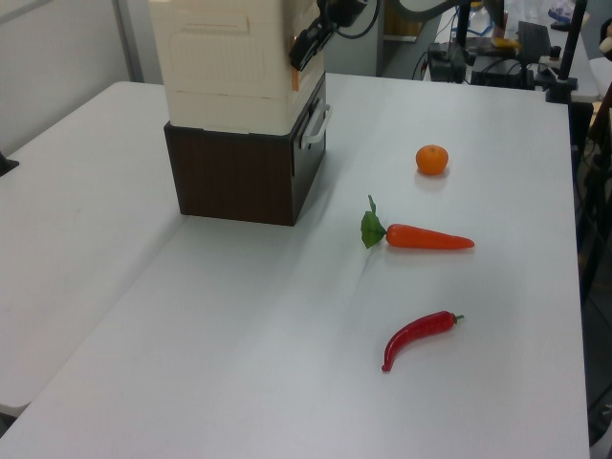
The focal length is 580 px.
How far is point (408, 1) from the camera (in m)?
0.828
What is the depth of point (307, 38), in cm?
98.2
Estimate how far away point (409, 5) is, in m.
0.831
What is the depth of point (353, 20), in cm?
99.0
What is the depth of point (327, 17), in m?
0.977
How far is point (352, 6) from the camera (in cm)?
95.8
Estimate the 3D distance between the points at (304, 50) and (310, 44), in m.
0.025
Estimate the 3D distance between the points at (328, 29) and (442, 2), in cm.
24.2
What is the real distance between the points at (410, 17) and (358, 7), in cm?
13.8
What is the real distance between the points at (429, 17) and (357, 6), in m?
0.161
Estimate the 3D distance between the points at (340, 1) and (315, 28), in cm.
6.2
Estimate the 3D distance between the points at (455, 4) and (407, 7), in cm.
6.7
